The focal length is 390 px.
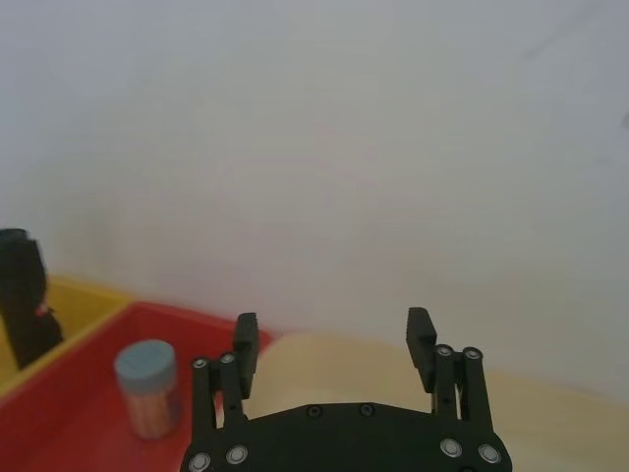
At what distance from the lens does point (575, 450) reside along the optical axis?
333 mm

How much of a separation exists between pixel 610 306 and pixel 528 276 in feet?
0.223

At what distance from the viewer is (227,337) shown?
43.2 centimetres

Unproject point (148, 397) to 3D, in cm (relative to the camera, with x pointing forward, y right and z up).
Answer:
(33.3, -14.6, -14.1)

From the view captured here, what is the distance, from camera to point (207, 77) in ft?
1.198

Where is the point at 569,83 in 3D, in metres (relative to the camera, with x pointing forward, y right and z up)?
(0.254, 0.168, 0.102)

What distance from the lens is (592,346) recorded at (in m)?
0.332

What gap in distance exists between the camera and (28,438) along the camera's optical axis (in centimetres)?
31.5

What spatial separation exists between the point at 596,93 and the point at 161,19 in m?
0.361

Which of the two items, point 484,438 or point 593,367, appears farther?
point 593,367

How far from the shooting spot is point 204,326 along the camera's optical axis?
43.7 centimetres

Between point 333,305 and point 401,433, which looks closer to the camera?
point 401,433

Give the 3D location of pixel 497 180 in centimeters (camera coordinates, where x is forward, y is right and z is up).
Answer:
(29.7, 14.0, 4.3)

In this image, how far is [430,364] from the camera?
146 mm

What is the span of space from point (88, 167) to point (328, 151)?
0.317 m

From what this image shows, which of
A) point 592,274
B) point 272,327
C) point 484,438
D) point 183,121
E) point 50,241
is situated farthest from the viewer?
point 50,241

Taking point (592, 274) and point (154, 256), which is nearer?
point (592, 274)

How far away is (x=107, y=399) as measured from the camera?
1.259ft

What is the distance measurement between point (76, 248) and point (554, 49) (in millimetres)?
586

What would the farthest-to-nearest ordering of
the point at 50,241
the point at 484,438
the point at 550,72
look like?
the point at 50,241 > the point at 550,72 > the point at 484,438

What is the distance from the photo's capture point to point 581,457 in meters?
0.332

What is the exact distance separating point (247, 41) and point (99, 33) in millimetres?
170

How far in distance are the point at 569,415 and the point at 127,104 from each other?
1.718 ft
